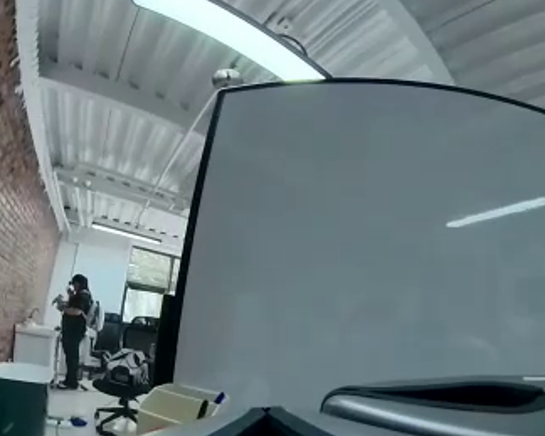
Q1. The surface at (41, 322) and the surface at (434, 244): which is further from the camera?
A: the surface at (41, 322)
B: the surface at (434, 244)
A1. A

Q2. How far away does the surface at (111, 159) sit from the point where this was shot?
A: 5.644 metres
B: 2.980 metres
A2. B

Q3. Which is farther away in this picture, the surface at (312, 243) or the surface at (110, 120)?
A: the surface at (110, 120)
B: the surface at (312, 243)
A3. A

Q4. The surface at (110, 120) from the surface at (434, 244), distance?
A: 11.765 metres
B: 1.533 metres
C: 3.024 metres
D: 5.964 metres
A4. C

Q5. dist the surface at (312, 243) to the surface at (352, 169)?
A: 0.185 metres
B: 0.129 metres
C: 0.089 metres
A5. A

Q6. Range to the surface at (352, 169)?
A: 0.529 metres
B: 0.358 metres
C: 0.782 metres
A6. A

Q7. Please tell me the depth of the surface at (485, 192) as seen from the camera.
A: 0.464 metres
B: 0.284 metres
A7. A

